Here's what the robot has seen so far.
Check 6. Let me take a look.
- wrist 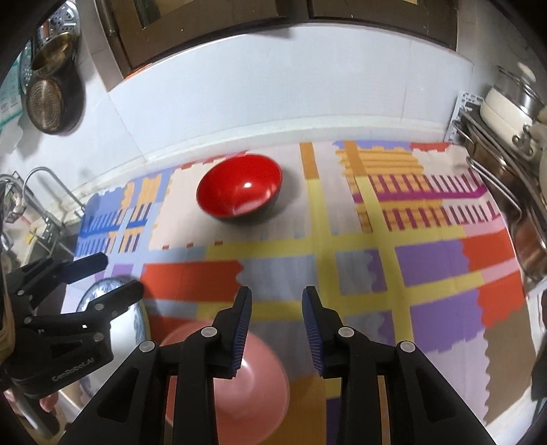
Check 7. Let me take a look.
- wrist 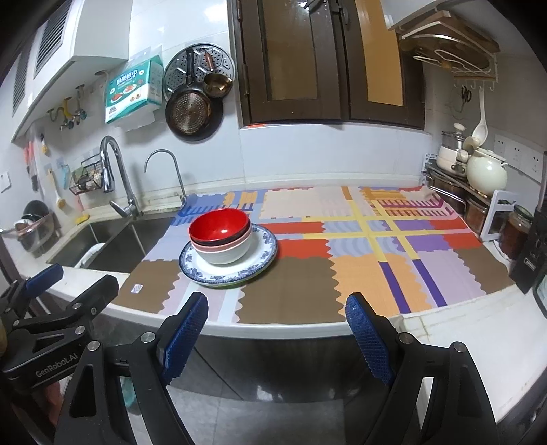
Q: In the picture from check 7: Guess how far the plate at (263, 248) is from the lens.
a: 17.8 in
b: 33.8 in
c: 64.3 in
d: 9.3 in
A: a: 17.8 in
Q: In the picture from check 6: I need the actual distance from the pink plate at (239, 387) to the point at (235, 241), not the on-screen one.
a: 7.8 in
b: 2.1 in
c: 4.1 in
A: a: 7.8 in
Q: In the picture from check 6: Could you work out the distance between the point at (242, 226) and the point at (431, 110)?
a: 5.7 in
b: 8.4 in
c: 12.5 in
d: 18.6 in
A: d: 18.6 in
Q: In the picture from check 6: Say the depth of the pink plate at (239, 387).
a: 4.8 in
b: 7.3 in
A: b: 7.3 in
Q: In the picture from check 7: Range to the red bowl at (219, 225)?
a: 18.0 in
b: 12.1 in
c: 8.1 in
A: a: 18.0 in
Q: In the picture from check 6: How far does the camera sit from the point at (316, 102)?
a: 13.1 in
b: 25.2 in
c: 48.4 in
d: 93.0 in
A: a: 13.1 in
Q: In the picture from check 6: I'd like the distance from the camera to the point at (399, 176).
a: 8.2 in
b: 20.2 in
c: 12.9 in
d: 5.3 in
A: c: 12.9 in
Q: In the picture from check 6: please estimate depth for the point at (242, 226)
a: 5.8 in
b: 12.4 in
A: b: 12.4 in
